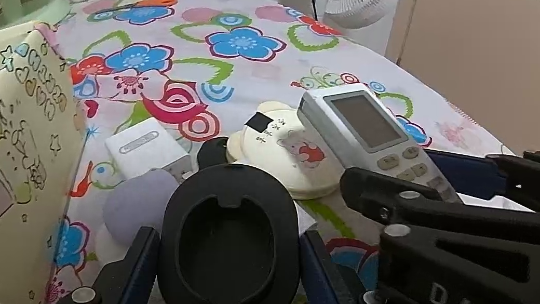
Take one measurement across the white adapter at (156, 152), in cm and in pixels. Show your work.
True size ≈ 3.7 cm
Edges: (120, 171), (177, 142)
Size in pixels = √((177 − 120)² + (171 − 142)²) = 64 px
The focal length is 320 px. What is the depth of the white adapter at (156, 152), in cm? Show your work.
Distance = focal length × true size ÷ size in pixels = 320 × 3.7 ÷ 64 = 18.5 cm
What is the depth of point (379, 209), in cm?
10.7
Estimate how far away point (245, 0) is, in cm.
42.7
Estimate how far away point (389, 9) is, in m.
0.602
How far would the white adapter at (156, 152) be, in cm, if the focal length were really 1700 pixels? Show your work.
Distance = focal length × true size ÷ size in pixels = 1700 × 3.7 ÷ 64 = 98.3 cm
